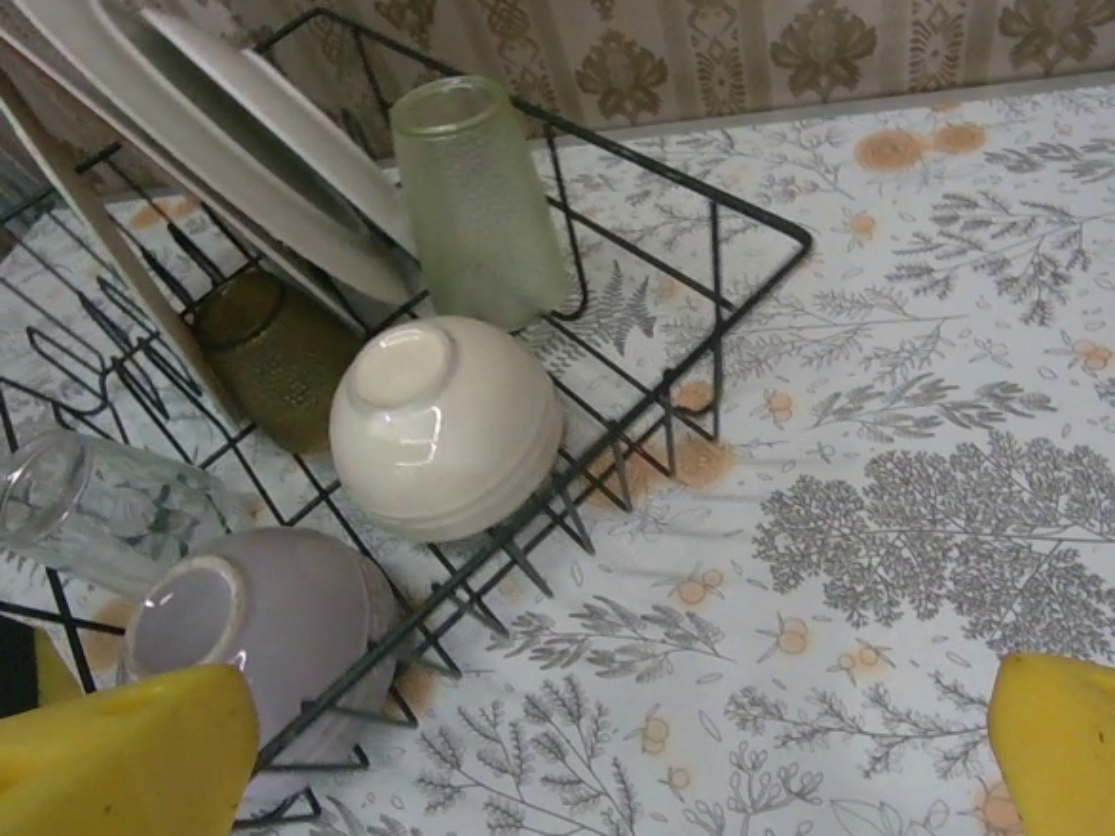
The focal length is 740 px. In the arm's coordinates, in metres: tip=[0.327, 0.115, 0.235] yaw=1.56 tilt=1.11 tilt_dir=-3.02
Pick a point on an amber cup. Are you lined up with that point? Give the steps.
Amber cup: at (274, 356)
Going straight down, the gripper lands: below the image
Offset right in the image ~ -0.208 m
Offset up in the image ~ 0.219 m
Image right, in the arm's axes = (cos(yaw), sin(yaw)) = (cos(1.56), sin(1.56)) = (0.011, 1.000)
Image up, in the arm's axes = (-sin(yaw), cos(yaw)) = (-1.000, 0.011)
Move = offset right * image right + offset up * image up = -0.208 * (0.011, 1.000) + 0.219 * (-1.000, 0.011) = (-0.221, -0.206) m
Goal = tip + move = (0.327, 0.115) + (-0.221, -0.206) = (0.106, -0.091) m
Length of the move = sqrt((-0.221)**2 + (-0.206)**2) = 0.302 m
Lined up (within 0.02 m)? 0.302 >= 0.02, so no
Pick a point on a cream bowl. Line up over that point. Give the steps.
Cream bowl: at (449, 426)
Going straight down, the gripper lands: below the image
Offset right in the image ~ -0.105 m
Offset up in the image ~ 0.153 m
Image right, in the arm's axes = (cos(yaw), sin(yaw)) = (cos(1.56), sin(1.56)) = (0.011, 1.000)
Image up, in the arm's axes = (-sin(yaw), cos(yaw)) = (-1.000, 0.011)
Move = offset right * image right + offset up * image up = -0.105 * (0.011, 1.000) + 0.153 * (-1.000, 0.011) = (-0.154, -0.103) m
Goal = tip + move = (0.327, 0.115) + (-0.154, -0.103) = (0.173, 0.012) m
Length of the move = sqrt((-0.154)**2 + (-0.103)**2) = 0.185 m
Lined up to begin with (within 0.02 m)? 0.185 >= 0.02, so no
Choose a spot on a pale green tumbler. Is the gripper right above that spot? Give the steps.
Pale green tumbler: at (475, 204)
Going straight down, the gripper lands: below the image
Offset right in the image ~ -0.095 m
Offset up in the image ~ 0.267 m
Image right, in the arm's axes = (cos(yaw), sin(yaw)) = (cos(1.56), sin(1.56)) = (0.011, 1.000)
Image up, in the arm's axes = (-sin(yaw), cos(yaw)) = (-1.000, 0.011)
Move = offset right * image right + offset up * image up = -0.095 * (0.011, 1.000) + 0.267 * (-1.000, 0.011) = (-0.268, -0.092) m
Goal = tip + move = (0.327, 0.115) + (-0.268, -0.092) = (0.059, 0.023) m
Length of the move = sqrt((-0.268)**2 + (-0.092)**2) = 0.283 m
Lined up (within 0.02 m)? 0.283 >= 0.02, so no
